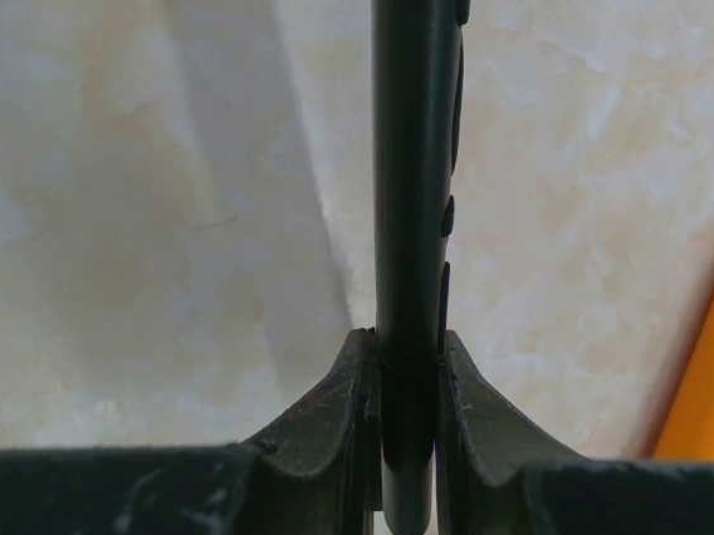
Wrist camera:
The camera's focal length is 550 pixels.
How far is point x=571, y=410 from where the picture was taken? No need to be exact. Don't use digits.

twenty-three centimetres

Tell me the distance from the viewpoint to point x=537, y=445. No need to be exact. Don't use digits.

seven centimetres

Which is farther out, point x=89, y=383 or point x=543, y=254?

point x=543, y=254

